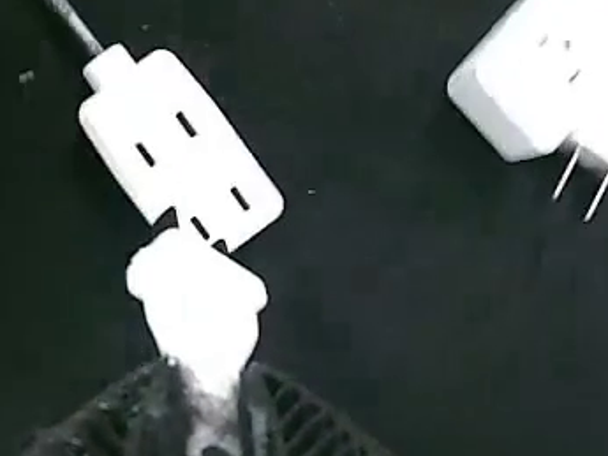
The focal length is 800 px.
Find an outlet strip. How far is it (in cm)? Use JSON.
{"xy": [182, 152], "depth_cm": 19.1}
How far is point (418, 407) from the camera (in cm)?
22.7
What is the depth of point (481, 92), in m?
0.205
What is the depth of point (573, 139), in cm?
21.4
